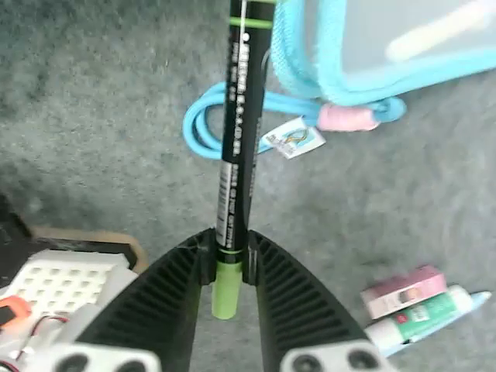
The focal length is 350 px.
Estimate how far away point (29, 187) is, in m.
0.216
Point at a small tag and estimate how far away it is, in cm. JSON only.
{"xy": [293, 140], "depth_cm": 23.0}
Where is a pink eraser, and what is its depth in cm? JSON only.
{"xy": [403, 285], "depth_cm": 26.3}
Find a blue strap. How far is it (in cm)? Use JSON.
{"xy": [204, 124], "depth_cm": 21.8}
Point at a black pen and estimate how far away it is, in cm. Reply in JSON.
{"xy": [236, 117], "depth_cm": 10.4}
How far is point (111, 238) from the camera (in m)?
0.232
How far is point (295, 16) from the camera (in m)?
0.178
